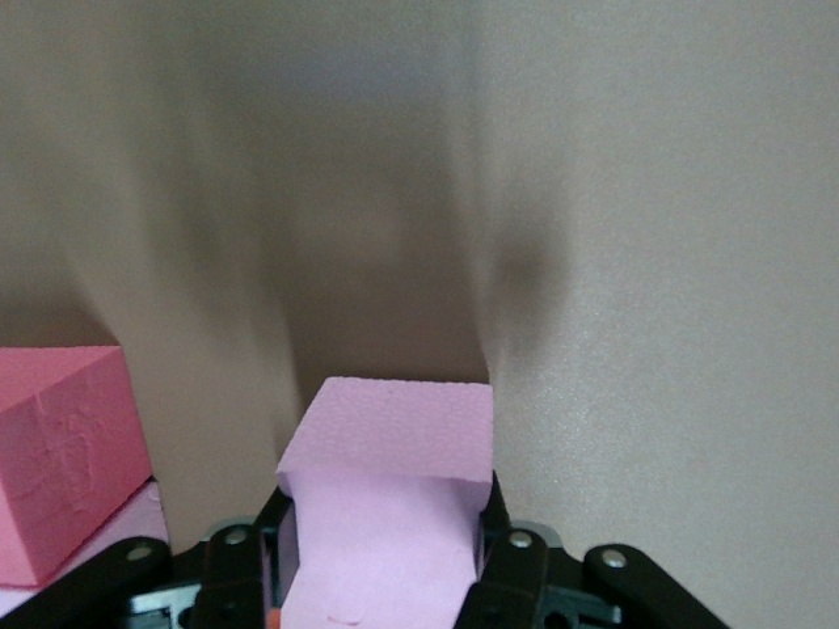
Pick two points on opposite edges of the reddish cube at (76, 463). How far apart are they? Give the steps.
Real size: about 7.4 cm
Edges: (76, 347), (76, 552)
Apparent size = 552 - 347 = 205 px
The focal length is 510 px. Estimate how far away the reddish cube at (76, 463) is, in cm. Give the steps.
Distance = focal length * real size / apparent size = 510 * 7.4 / 205 = 18.4 cm
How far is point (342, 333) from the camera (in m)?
0.185
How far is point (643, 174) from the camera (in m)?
0.156
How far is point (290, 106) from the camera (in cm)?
16.3
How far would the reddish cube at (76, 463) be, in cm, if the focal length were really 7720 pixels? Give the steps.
Distance = focal length * real size / apparent size = 7720 * 7.4 / 205 = 278.7 cm
